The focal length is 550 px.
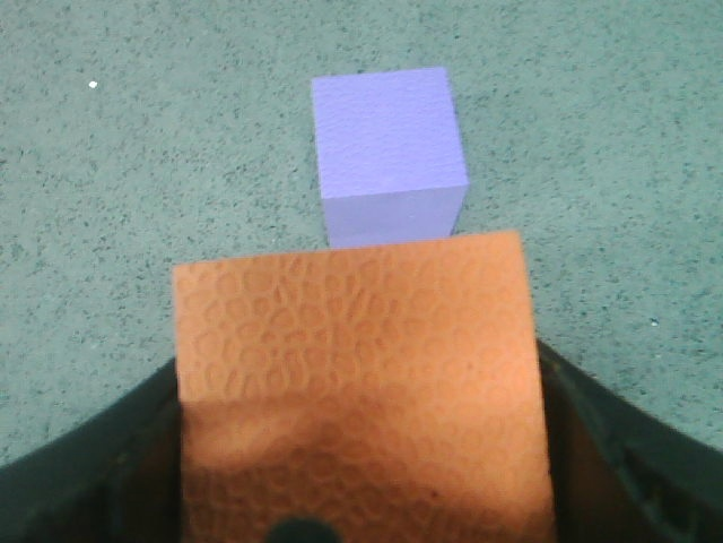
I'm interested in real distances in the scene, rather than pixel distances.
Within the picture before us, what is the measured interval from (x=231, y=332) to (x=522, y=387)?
0.160 feet

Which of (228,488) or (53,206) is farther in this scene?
(53,206)

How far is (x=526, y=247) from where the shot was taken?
0.278 meters

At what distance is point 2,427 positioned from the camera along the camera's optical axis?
249 millimetres

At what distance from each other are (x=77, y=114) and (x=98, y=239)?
0.080 metres

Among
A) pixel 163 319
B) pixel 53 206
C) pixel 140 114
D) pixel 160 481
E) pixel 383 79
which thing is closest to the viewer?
pixel 160 481

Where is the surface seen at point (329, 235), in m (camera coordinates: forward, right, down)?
(0.259, -0.016, -0.005)

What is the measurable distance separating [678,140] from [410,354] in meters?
0.274

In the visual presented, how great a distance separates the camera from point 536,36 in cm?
32.8

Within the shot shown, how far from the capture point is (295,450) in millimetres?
88

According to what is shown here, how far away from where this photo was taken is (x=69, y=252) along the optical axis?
0.280 metres

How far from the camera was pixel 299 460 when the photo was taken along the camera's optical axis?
0.287 ft

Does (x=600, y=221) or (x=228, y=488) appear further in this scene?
(x=600, y=221)

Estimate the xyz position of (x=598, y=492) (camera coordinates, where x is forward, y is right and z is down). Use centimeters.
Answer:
(7.9, 3.3, 3.5)

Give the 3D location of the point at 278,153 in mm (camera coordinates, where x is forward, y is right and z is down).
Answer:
(301, -46, -50)

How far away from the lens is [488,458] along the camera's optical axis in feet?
0.292

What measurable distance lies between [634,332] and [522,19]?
192 millimetres

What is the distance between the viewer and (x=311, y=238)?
281 millimetres

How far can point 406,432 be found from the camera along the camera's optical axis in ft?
0.292

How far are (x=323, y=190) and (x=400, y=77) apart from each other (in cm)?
6.4

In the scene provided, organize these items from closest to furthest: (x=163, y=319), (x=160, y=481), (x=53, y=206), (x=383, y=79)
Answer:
(x=160, y=481), (x=383, y=79), (x=163, y=319), (x=53, y=206)

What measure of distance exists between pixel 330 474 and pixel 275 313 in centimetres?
2.7

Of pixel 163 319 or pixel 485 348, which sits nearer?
pixel 485 348
